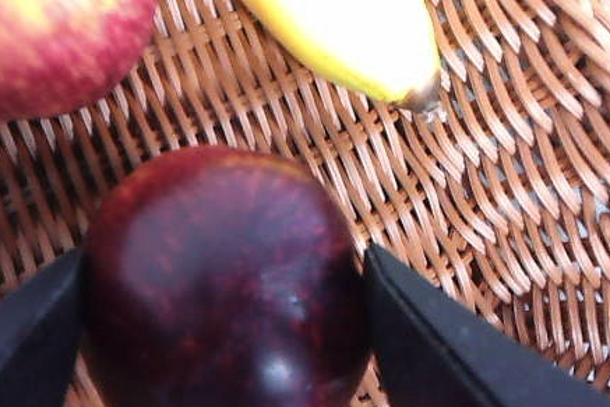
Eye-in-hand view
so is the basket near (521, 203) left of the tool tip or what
No
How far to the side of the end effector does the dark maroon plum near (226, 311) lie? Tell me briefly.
For the dark maroon plum near (226, 311): 0.1 centimeters left.
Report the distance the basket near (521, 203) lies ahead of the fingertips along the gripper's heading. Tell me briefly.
3.9 centimeters or so.
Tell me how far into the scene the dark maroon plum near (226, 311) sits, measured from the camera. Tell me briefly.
I'd say 10.0 centimeters.
